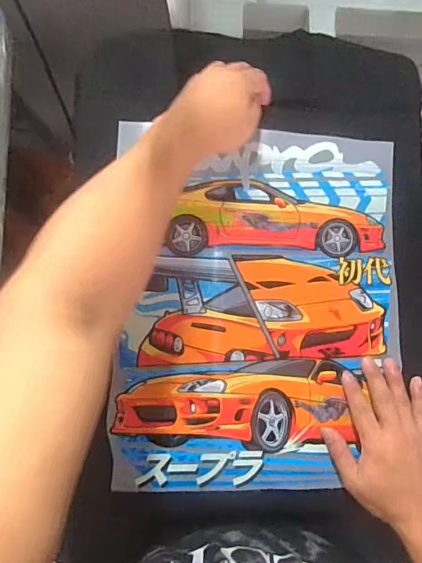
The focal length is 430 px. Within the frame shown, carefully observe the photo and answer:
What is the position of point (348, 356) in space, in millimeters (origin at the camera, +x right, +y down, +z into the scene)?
(162, 88, 485)

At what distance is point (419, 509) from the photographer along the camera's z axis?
40.5 centimetres

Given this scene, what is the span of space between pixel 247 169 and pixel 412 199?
0.670 feet

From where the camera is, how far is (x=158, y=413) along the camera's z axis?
1.600 feet

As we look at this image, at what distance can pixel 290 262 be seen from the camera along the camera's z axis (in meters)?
0.503

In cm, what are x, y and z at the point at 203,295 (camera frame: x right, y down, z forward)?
(-0.6, 1.8, 50.1)

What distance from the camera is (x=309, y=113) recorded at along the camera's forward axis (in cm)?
53.3

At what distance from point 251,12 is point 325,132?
0.933 ft

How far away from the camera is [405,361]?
1.576 ft

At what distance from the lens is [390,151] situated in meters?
0.515

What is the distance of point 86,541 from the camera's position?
1.745ft

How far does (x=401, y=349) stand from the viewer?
1.585 ft

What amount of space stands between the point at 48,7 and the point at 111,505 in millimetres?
824

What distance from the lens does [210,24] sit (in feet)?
2.246

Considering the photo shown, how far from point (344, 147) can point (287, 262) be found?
6.20 inches

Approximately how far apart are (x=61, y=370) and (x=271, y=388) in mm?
283

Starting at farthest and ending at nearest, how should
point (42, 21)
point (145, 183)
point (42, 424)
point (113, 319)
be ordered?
point (42, 21)
point (145, 183)
point (113, 319)
point (42, 424)

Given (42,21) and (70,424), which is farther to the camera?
(42,21)

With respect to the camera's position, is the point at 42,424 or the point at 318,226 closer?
the point at 42,424

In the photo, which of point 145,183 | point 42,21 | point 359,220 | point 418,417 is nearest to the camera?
point 145,183

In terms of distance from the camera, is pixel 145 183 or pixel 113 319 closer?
pixel 113 319

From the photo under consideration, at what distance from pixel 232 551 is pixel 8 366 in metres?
0.246

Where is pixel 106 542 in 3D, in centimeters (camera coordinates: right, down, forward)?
(-12.9, 33.2, 54.3)
